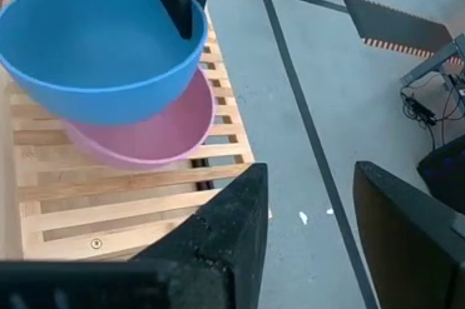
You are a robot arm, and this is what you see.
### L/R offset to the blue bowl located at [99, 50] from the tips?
16.9 cm to the left, more or less.

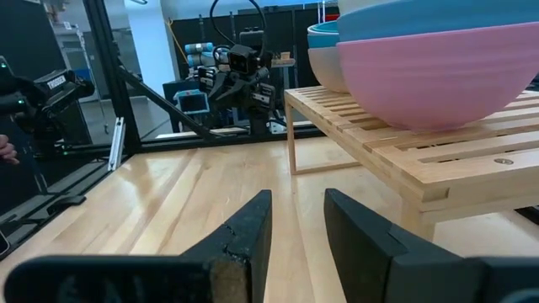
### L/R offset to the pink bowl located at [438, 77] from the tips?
10.9 cm to the right, more or less.

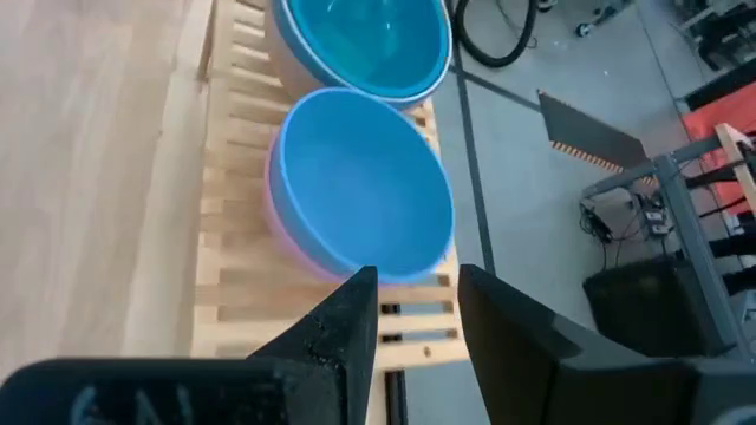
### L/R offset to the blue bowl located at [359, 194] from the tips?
2.8 cm to the left, more or less.

